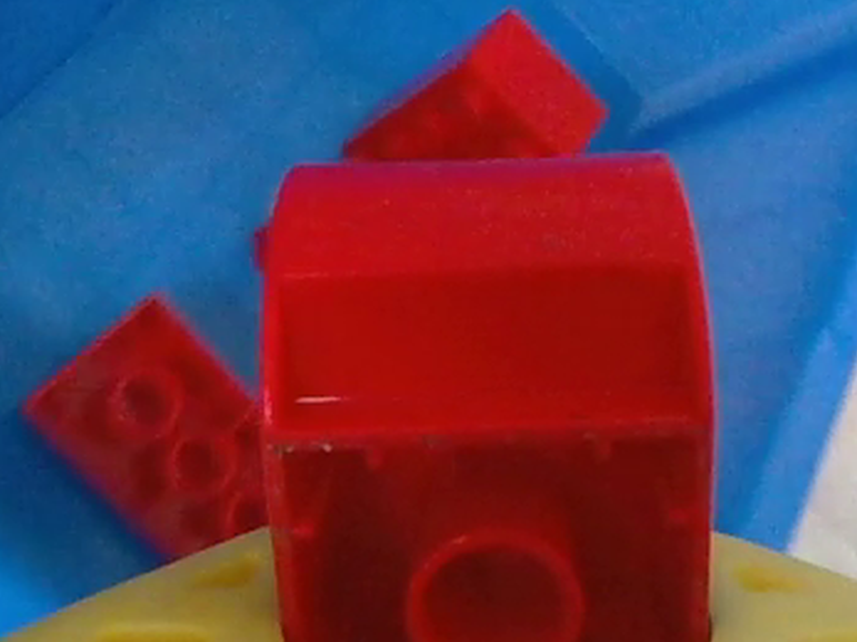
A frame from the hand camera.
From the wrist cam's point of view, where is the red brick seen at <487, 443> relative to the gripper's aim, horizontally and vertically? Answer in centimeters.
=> 0.1 centimetres to the left / 3.0 centimetres up
